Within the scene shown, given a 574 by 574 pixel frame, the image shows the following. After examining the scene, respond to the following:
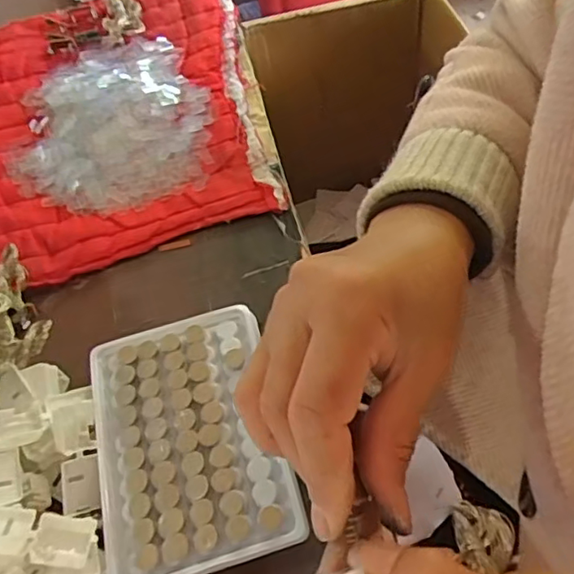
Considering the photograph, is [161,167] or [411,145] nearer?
[411,145]

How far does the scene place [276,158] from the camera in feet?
1.409

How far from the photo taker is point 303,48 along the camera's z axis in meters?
0.890

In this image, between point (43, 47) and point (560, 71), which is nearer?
point (560, 71)

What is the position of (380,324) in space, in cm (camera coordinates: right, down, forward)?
(3.2, 1.2, 19.7)

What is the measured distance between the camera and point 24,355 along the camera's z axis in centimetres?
33.9

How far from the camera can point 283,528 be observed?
0.290m

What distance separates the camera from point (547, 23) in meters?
0.295

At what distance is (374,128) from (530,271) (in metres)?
0.907

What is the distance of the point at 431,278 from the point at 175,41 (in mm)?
389

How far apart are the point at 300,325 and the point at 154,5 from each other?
445 millimetres

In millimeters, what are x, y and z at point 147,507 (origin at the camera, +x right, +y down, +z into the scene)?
(-68, 106, 294)

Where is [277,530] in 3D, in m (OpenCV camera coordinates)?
(-0.004, 0.117, 0.290)

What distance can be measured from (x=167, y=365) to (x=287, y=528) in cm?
10.6

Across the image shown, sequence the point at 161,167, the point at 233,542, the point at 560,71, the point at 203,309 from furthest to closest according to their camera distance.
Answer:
the point at 161,167 → the point at 203,309 → the point at 233,542 → the point at 560,71

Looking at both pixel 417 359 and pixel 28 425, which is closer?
pixel 417 359

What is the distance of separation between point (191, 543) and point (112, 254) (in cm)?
19.4

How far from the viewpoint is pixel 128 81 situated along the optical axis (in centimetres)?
46.4

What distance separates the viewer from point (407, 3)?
0.867 meters

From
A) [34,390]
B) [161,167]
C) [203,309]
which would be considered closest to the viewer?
[34,390]

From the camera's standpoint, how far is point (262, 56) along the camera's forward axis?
0.881 m

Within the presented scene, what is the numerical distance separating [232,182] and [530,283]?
233mm

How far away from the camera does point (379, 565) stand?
0.192 meters
